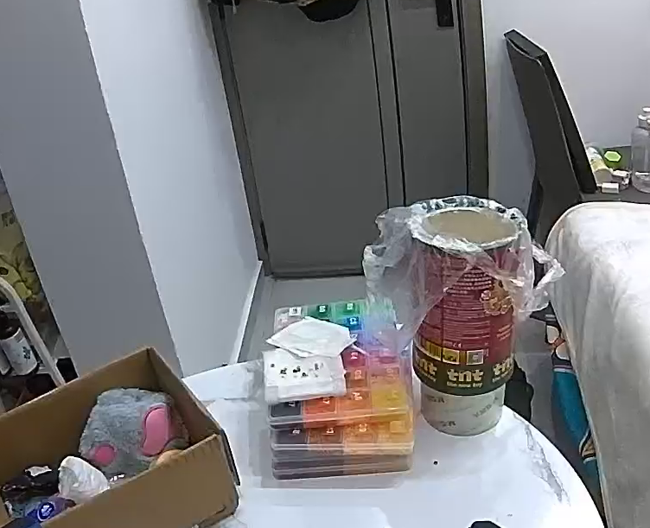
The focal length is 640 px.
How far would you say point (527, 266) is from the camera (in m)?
0.52

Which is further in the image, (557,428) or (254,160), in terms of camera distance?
(254,160)

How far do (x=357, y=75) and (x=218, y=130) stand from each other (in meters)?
0.46

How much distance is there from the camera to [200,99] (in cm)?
165.7

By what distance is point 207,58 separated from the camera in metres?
1.78

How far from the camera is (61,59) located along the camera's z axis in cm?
100.0

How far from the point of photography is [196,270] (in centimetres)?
151.0

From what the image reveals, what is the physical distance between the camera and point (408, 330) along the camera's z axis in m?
0.53

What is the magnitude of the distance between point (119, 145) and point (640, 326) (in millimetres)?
1009

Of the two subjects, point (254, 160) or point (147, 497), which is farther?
point (254, 160)

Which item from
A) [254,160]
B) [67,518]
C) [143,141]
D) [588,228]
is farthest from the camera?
[254,160]

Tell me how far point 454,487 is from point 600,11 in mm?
1720

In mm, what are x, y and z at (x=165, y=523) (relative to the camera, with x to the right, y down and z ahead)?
(-127, 207, 478)

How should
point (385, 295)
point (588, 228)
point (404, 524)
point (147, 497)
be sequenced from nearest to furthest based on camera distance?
point (147, 497)
point (404, 524)
point (385, 295)
point (588, 228)

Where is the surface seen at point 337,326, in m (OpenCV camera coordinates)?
(0.013, 0.064, 0.667)

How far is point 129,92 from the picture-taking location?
1155 millimetres

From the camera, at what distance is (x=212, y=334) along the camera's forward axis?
1.60 metres

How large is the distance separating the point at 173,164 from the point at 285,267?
0.93 metres

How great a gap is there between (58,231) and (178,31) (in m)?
0.64

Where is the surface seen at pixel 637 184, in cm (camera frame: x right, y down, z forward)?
(87.4, -24.8, 165.4)

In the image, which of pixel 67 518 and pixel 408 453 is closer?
pixel 67 518

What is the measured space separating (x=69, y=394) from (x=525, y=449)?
43.5cm

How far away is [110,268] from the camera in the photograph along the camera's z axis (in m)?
1.21
